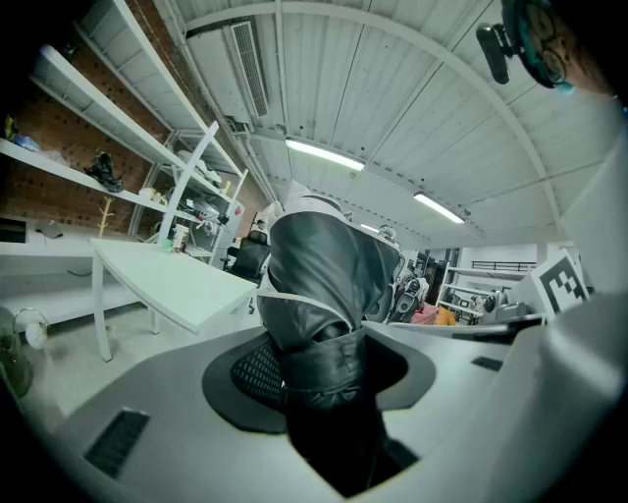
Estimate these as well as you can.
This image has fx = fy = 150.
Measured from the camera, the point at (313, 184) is 374.8 centimetres away.
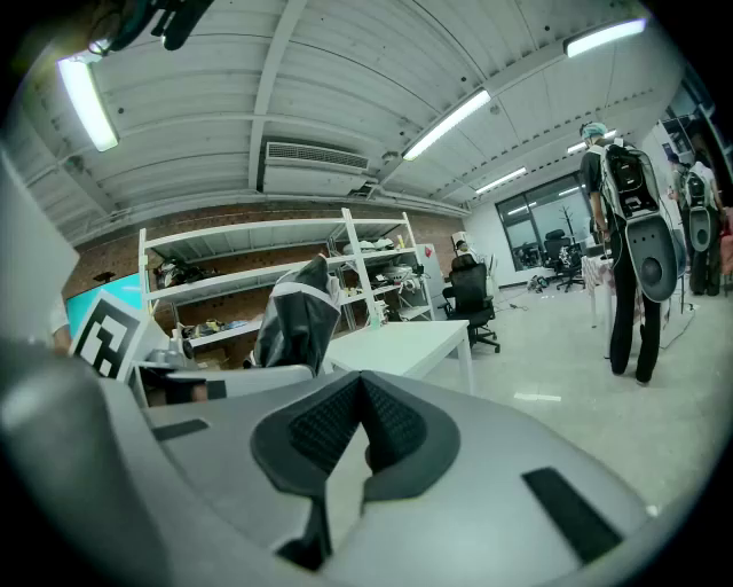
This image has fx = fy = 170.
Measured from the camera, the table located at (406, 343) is 79.8 centimetres away.
